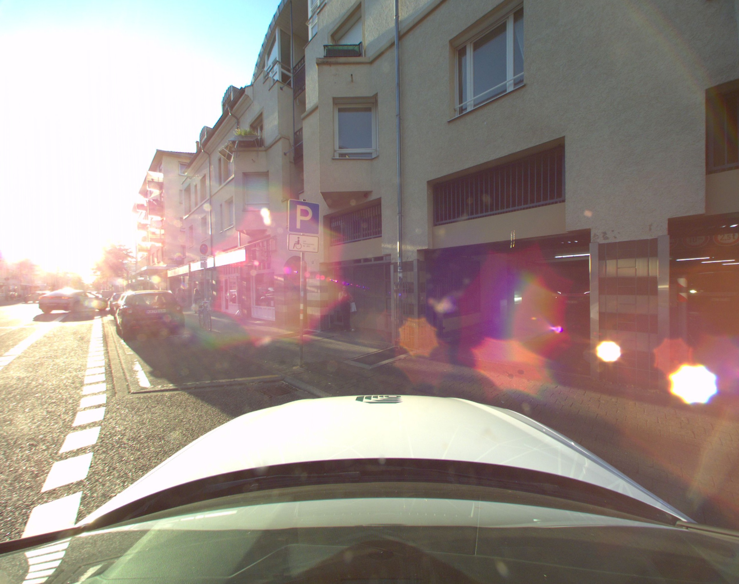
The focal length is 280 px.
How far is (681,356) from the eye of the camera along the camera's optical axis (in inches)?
204

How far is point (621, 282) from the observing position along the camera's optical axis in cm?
395

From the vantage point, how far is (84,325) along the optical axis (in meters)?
12.9

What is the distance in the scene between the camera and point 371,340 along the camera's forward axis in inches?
298

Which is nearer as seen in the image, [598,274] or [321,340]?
[598,274]

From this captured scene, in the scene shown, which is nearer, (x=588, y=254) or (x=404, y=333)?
(x=588, y=254)

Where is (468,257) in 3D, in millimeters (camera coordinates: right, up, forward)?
(2875, 986, 8512)

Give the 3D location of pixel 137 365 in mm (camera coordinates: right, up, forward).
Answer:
(-5038, -1579, 5870)

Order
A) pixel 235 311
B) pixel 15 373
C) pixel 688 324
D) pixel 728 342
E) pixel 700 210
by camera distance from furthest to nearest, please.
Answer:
pixel 235 311, pixel 688 324, pixel 728 342, pixel 15 373, pixel 700 210

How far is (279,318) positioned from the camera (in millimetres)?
11393

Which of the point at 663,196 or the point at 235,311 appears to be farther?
the point at 235,311

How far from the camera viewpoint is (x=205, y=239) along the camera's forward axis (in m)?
18.6

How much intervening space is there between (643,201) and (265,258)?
1180cm

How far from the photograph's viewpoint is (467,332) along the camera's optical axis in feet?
25.7

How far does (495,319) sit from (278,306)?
8.46 m

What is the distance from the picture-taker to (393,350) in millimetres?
6551

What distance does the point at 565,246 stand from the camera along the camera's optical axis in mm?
5665

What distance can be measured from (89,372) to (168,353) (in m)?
1.62

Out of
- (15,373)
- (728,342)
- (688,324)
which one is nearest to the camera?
(15,373)

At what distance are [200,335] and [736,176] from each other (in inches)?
482

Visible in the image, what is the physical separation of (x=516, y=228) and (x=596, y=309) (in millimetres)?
1843

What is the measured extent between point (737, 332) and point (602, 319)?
6.35m

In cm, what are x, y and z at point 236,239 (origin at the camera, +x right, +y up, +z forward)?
(-727, 263, 1455)
